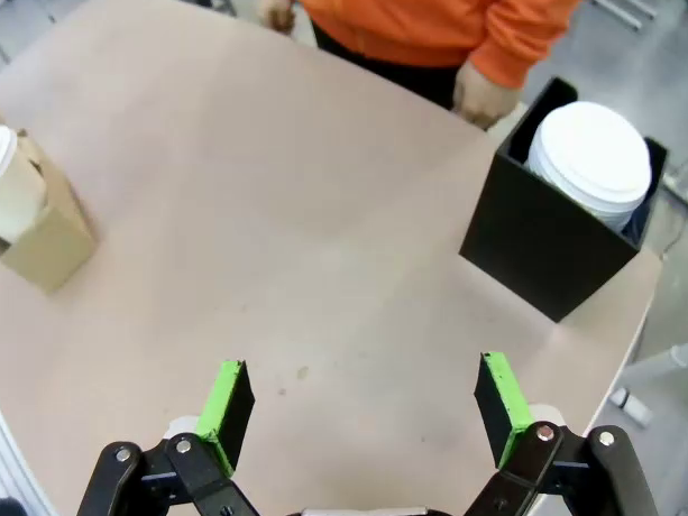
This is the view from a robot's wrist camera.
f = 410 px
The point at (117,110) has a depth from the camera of 493 millimetres.
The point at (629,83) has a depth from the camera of 1719 millimetres.
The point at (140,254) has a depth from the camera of 385 millimetres.
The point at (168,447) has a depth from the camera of 96 millimetres.
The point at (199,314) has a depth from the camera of 352 millimetres.
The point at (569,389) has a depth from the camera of 296 millimetres.
